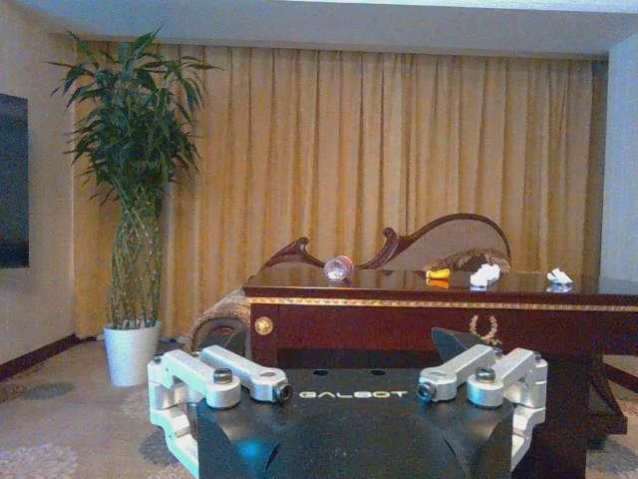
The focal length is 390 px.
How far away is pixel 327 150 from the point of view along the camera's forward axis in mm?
3093

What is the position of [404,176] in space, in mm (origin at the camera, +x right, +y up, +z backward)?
(655, 541, -3117)

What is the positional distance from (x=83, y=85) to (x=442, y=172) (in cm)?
278.7

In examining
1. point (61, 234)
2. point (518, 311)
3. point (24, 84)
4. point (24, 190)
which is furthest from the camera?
point (61, 234)

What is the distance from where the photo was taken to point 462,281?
3.631ft

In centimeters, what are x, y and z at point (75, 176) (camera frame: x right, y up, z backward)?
(-190.4, 52.7, -300.9)

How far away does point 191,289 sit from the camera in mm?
3098

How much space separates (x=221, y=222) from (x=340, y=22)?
5.444 feet

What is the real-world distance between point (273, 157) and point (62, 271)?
1820 mm

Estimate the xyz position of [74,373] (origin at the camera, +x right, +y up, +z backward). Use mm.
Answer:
(-1583, -827, -2489)

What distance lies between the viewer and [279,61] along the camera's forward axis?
3071mm

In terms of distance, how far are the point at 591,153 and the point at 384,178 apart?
1.713m

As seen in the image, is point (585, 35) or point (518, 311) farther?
point (585, 35)

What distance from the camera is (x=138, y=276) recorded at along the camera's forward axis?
8.113 feet

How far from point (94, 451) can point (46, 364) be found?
1.318m

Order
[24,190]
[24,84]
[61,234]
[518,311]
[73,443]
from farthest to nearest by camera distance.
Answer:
[61,234], [24,84], [24,190], [73,443], [518,311]

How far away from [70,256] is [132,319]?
3.242 ft

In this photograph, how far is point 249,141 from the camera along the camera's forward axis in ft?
10.116

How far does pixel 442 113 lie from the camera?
3142 millimetres

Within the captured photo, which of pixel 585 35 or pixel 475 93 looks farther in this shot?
pixel 475 93

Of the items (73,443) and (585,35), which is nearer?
(73,443)

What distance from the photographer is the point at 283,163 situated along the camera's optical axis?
121.85 inches

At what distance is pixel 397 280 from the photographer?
1100 millimetres
